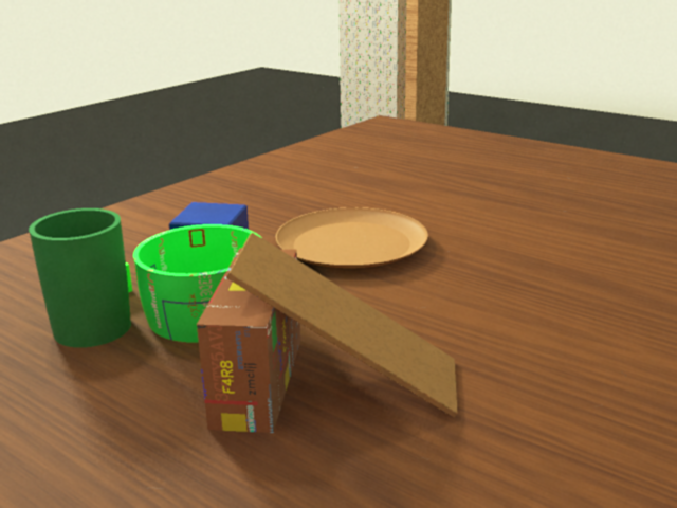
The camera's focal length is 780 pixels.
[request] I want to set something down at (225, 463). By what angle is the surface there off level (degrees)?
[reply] 0
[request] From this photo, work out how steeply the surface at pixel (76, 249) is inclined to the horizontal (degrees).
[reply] 90
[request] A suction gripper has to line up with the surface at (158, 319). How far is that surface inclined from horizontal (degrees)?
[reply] 83
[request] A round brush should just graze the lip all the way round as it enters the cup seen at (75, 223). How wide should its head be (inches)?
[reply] 2.3
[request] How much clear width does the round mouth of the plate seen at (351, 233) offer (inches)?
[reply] 5.7
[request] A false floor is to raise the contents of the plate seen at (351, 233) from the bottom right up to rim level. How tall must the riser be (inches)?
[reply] 0.4
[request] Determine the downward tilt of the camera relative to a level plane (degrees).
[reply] 23
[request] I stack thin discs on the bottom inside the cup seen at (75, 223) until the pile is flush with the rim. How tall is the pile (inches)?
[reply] 3.3
